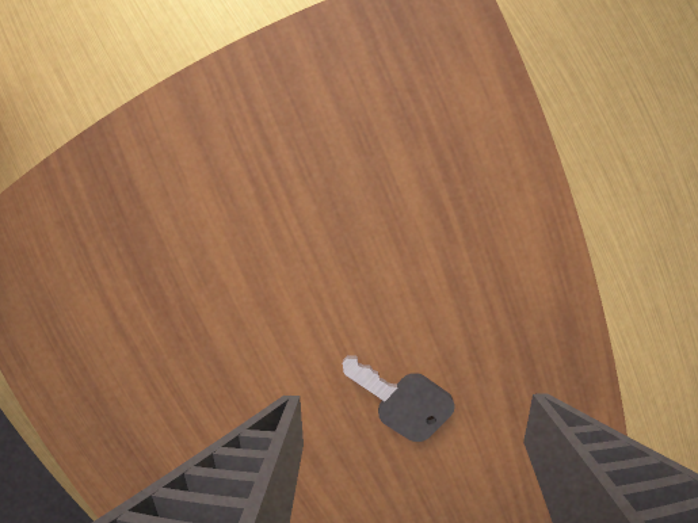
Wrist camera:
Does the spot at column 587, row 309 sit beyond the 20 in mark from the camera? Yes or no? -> no
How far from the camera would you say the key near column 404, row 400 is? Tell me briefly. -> Approximately 6.5 in.
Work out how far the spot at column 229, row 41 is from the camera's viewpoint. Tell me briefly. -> Around 5.7 in.
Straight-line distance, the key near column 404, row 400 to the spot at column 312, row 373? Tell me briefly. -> Approximately 1.4 in.
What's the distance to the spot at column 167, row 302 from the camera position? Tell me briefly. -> Depth: 6.5 in.
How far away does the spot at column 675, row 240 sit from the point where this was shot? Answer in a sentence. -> The spot at column 675, row 240 sits about 5.9 in away.
